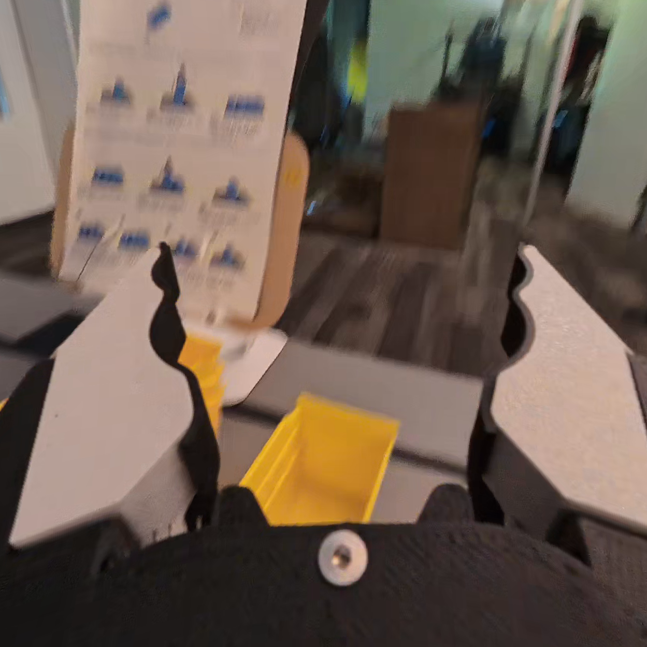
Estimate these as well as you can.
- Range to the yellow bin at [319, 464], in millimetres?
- Around 465 millimetres.
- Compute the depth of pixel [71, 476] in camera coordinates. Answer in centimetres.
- Around 6.9 centimetres.
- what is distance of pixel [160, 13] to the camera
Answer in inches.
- Around 18.1 inches.
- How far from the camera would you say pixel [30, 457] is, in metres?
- Around 0.072 metres.
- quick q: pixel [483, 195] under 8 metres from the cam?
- Yes.
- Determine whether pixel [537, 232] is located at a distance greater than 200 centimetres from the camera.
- Yes.
